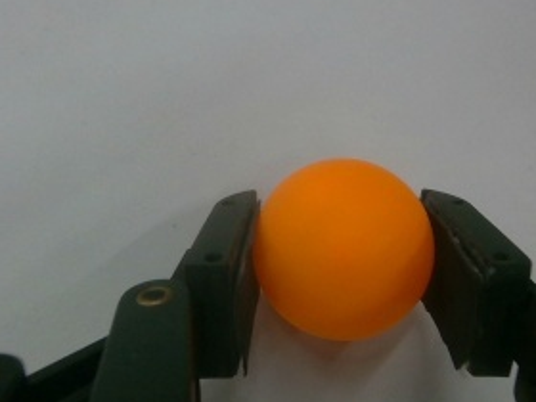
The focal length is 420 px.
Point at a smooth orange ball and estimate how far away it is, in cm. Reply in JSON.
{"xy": [345, 236], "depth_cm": 6.7}
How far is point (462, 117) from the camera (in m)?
0.155
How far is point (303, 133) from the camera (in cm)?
14.0
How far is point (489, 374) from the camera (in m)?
0.074
